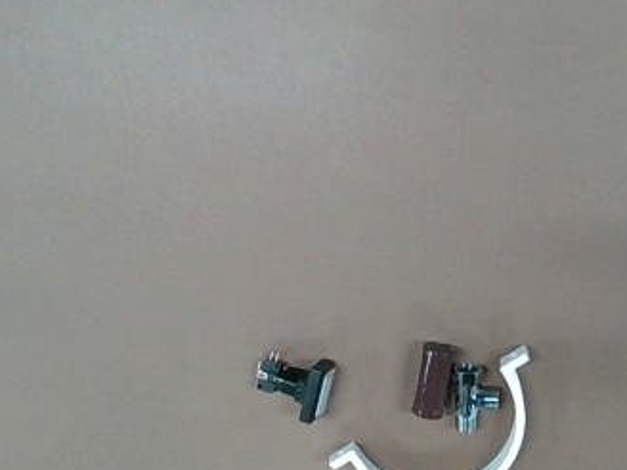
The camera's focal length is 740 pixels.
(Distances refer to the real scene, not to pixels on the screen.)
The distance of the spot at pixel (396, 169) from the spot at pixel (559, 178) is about 0.135 meters.
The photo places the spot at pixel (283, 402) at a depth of 0.667 meters.
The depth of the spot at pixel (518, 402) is 0.608 meters.
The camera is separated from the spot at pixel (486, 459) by 0.640 meters.
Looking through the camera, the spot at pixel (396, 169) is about 0.619 meters away.
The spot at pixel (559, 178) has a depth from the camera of 0.596 meters.
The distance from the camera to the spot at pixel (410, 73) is 0.606 meters.
